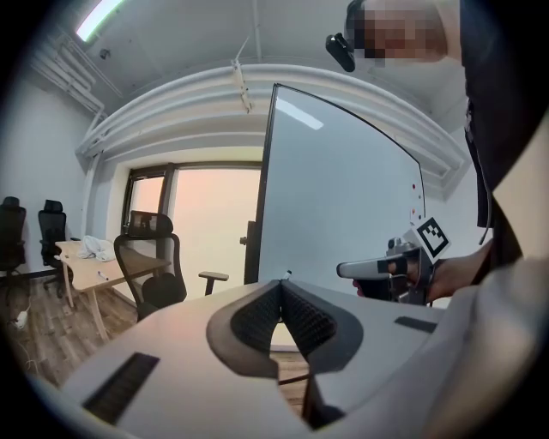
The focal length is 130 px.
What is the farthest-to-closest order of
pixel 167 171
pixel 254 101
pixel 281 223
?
pixel 167 171, pixel 254 101, pixel 281 223

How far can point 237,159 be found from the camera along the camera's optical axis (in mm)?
1295

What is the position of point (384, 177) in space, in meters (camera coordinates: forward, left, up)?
(0.517, -0.532, 0.204)

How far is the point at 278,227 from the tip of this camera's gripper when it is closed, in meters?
0.26

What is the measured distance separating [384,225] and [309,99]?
0.65 metres

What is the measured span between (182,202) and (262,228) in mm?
1467

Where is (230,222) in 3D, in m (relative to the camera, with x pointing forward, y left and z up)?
(1.331, 0.497, -0.046)

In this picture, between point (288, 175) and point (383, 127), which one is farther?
point (383, 127)

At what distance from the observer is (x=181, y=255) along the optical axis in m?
1.28

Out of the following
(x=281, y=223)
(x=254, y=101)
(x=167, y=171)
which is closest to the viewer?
(x=281, y=223)

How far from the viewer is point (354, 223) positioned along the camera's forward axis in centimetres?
44.6

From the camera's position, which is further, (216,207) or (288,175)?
(216,207)

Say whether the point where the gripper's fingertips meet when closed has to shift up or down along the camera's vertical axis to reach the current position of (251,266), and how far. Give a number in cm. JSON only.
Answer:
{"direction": "down", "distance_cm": 8.1}

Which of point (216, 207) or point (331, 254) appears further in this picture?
point (216, 207)

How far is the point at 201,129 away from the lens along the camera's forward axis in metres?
1.01

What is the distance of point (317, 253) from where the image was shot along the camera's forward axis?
0.40 meters

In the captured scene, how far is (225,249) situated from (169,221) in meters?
0.63

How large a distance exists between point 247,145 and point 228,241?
96.4 centimetres

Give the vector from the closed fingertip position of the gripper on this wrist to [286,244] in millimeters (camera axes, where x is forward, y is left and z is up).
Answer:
(265, -18, -25)

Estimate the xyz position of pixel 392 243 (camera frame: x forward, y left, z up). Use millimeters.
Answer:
(203, -227, -49)

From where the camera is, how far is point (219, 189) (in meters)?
1.35

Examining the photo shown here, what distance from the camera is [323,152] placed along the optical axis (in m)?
0.42

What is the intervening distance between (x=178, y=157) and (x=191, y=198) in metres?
0.49

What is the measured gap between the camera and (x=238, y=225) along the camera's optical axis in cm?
133.2

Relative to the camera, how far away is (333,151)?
43.6cm

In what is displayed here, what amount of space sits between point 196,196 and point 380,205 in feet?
5.37

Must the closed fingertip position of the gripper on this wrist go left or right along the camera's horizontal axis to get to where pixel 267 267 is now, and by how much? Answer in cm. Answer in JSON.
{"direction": "left", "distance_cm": 3.6}
